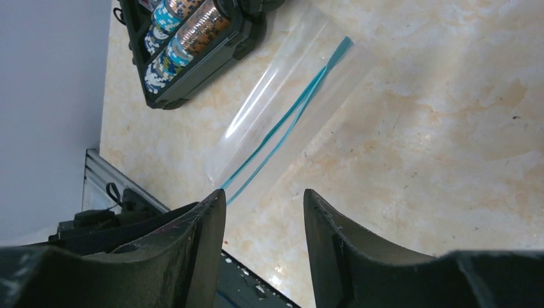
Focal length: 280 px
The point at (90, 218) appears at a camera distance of 15.8 inches.
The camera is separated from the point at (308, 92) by 12.1 inches.
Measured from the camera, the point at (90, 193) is 26.6 inches away.
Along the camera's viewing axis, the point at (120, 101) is 22.2 inches out.
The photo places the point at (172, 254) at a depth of 2.7 inches.
